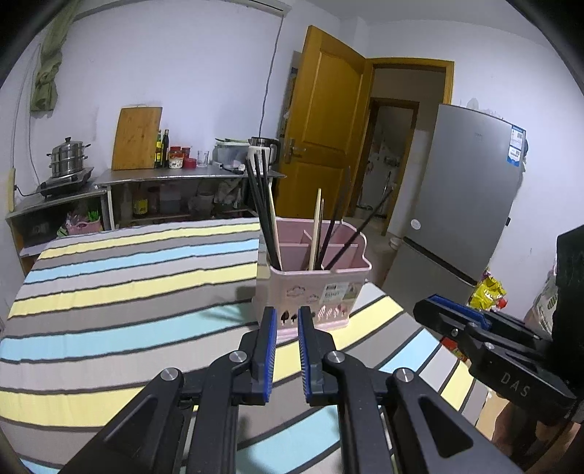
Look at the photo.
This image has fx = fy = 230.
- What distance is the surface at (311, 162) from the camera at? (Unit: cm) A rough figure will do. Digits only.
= 164
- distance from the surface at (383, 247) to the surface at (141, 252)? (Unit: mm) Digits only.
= 2654
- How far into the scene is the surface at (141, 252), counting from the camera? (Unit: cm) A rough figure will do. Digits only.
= 41
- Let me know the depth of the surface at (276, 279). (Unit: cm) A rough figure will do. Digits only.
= 26
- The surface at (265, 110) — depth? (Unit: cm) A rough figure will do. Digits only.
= 155
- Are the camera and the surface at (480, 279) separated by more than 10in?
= Yes
